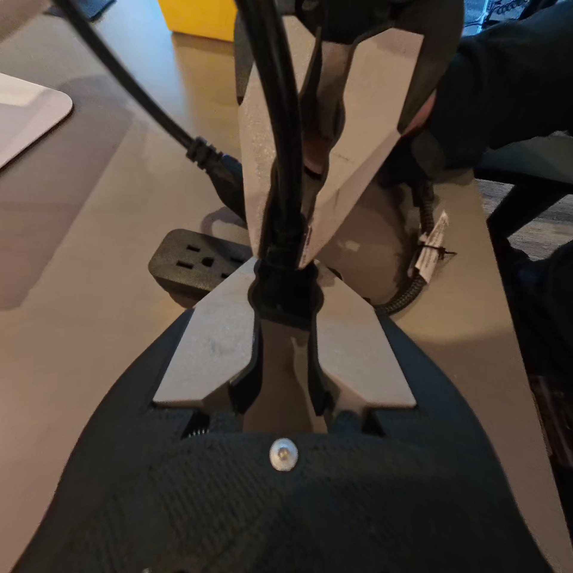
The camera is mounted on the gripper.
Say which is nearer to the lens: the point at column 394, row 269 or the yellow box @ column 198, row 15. the point at column 394, row 269
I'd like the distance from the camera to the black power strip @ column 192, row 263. 147 mm
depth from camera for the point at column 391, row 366 73 mm
